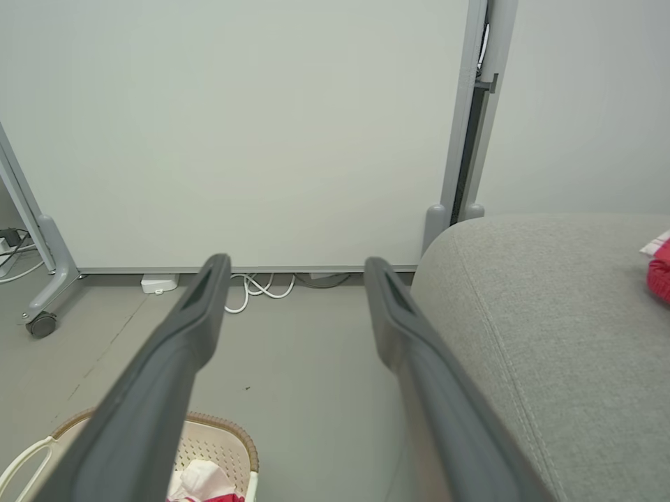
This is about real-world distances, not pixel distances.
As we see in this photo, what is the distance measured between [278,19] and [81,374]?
0.806 metres

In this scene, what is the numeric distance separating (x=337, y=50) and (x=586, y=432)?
624 mm

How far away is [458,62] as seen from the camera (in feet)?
2.026

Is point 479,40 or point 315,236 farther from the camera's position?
point 315,236

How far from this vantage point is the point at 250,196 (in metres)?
0.755

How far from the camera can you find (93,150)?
69.0 centimetres

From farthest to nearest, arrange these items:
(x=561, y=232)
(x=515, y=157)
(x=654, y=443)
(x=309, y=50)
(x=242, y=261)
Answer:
(x=242, y=261), (x=515, y=157), (x=309, y=50), (x=561, y=232), (x=654, y=443)

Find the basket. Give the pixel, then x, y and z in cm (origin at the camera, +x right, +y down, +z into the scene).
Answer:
(219,436), at (-15.3, 24.7, 44.0)

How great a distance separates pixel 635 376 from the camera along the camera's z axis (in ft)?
0.834

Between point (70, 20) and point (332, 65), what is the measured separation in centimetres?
48.9

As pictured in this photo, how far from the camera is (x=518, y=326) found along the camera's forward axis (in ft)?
1.042

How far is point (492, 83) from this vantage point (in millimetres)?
637

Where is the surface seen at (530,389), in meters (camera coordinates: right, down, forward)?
(0.147, 0.105, 0.270)

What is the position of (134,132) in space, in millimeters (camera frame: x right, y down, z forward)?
(-421, -251, 671)

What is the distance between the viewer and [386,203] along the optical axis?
2.516ft

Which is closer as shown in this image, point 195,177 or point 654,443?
point 654,443

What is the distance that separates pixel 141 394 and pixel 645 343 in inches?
13.84

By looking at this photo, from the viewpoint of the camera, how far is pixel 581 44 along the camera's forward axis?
0.600 m
